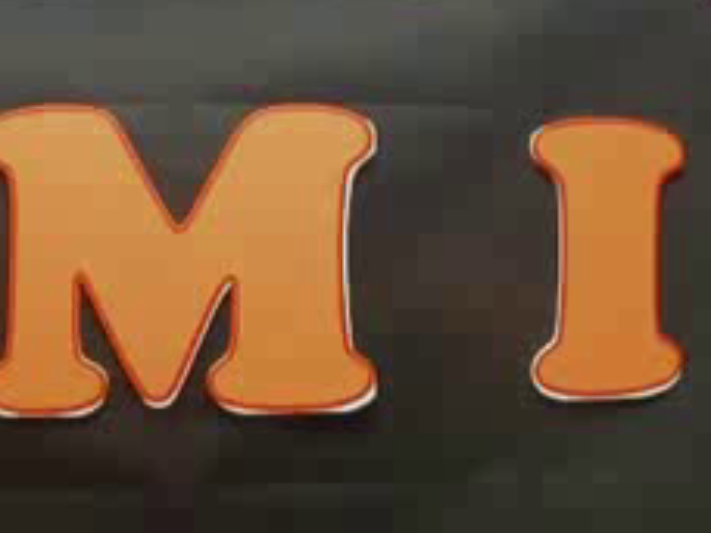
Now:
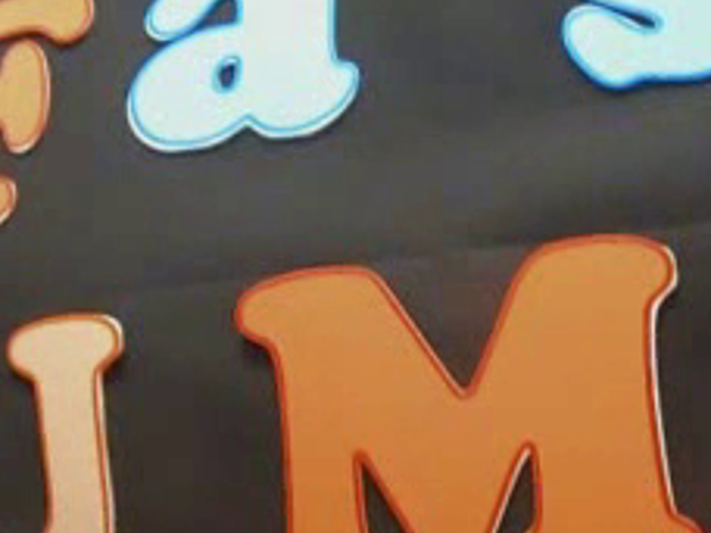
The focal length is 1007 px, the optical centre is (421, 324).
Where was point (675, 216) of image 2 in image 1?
[379, 97]
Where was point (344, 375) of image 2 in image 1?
[72, 203]
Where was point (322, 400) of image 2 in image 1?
[50, 224]
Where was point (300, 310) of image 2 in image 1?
[38, 140]
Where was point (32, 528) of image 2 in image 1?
out of view
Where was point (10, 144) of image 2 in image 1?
out of view
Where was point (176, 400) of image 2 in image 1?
out of view
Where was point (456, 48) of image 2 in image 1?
out of view
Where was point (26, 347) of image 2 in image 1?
out of view
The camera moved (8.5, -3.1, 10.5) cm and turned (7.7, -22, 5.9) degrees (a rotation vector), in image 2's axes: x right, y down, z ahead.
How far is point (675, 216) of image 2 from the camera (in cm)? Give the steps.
Same point in image 1: (379, 97)
Lens distortion: too large to triangulate
Estimated depth ≈ 80.7 cm
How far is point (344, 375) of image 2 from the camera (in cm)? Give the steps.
Same point in image 1: (72, 203)
Lens distortion: too large to triangulate
Estimated depth ≈ 83.0 cm
